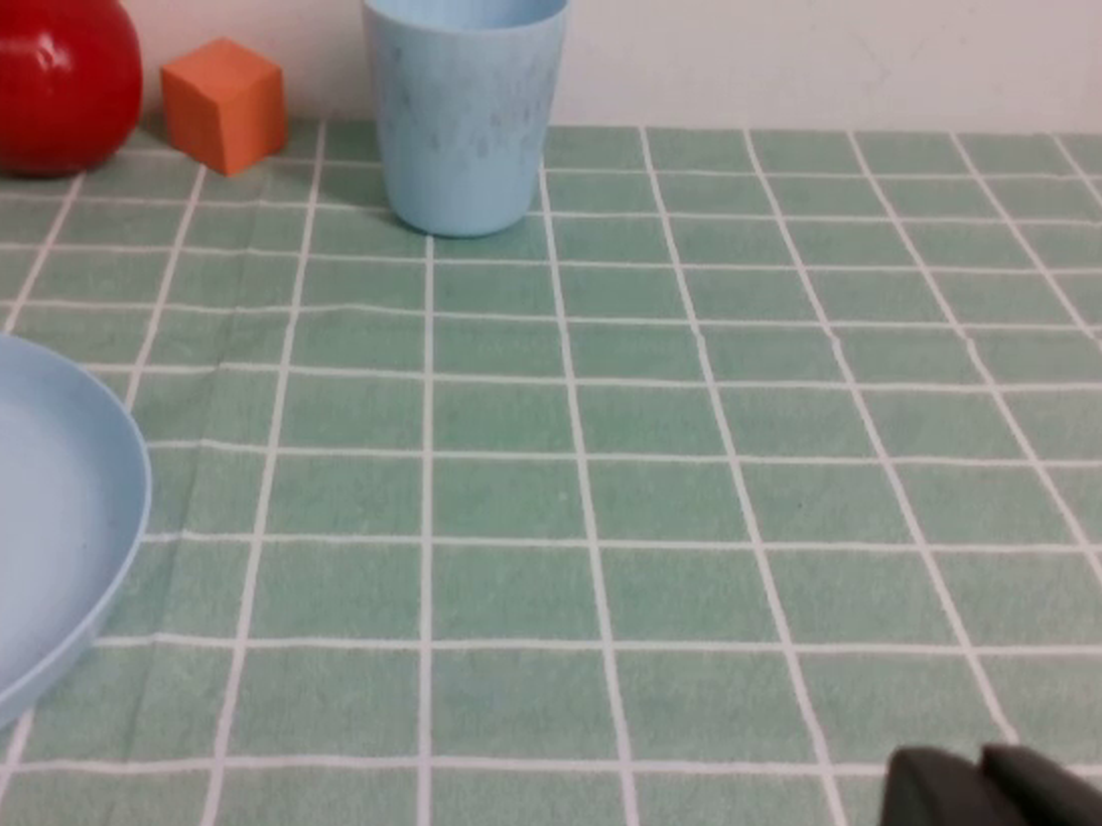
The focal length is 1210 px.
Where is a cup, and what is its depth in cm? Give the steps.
Position in the image: (464, 69)
Endpoints: (377, 117), (546, 117)
Size in pixels = 546 - 377 = 169 px
Physical size: about 6.6 cm
Depth = focal length * physical size / size in pixels = 1210 * 6.6 / 169 = 47.3 cm
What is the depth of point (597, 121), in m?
0.596
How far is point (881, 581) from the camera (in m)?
0.361
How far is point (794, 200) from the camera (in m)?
0.546
